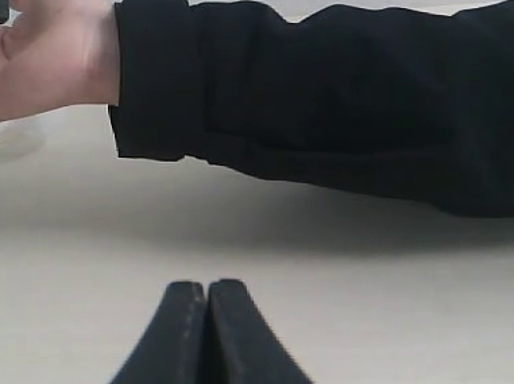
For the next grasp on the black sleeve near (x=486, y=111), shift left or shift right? Right.
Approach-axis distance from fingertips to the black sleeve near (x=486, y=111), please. ~206 mm.
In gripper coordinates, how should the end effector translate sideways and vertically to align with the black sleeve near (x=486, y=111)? Right by 140 mm, down by 24 mm.
